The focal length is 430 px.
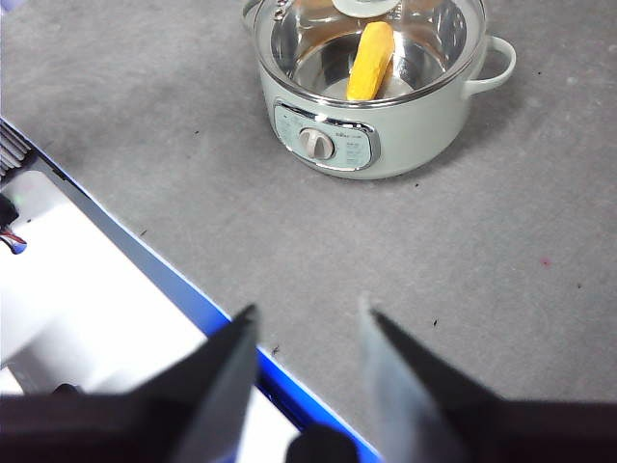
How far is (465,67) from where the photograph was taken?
1.321 ft

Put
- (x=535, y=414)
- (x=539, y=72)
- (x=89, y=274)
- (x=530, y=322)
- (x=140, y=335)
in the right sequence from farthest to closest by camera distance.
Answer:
(x=539, y=72) → (x=89, y=274) → (x=140, y=335) → (x=530, y=322) → (x=535, y=414)

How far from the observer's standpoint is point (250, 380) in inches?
4.45

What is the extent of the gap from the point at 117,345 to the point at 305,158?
27.4 centimetres

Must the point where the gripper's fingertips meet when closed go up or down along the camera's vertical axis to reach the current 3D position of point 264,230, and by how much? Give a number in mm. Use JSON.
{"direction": "up", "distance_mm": 26}

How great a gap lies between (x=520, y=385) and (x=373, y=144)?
258mm

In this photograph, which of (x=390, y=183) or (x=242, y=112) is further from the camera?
(x=242, y=112)

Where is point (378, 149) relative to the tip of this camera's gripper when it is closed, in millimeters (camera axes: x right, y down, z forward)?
(60, -105, 288)

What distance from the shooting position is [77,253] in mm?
503

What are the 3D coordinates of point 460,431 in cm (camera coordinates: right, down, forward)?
(2.2, 3.1, 6.8)

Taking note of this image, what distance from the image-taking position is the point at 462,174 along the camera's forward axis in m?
0.505

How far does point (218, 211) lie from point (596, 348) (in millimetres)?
412

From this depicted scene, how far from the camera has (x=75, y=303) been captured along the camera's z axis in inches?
18.67

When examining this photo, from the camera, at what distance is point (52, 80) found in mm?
642

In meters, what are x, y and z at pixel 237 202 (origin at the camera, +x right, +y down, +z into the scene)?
(-0.094, -0.033, 0.517)

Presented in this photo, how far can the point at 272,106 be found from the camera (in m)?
0.445

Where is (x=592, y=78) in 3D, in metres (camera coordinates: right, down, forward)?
(0.350, -0.192, 0.553)

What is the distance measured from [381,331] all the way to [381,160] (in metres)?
0.350

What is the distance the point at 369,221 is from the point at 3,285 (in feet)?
1.378

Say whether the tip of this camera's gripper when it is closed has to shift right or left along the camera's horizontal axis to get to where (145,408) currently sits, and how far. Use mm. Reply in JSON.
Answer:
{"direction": "left", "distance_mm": 22}

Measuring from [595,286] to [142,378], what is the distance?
17.96 inches

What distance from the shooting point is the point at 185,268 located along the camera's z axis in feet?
1.575

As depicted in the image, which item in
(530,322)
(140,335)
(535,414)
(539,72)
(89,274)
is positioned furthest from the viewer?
(539,72)

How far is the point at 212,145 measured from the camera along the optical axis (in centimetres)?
56.0

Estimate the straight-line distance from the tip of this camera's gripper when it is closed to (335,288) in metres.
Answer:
0.325

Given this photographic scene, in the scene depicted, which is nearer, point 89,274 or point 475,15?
point 475,15
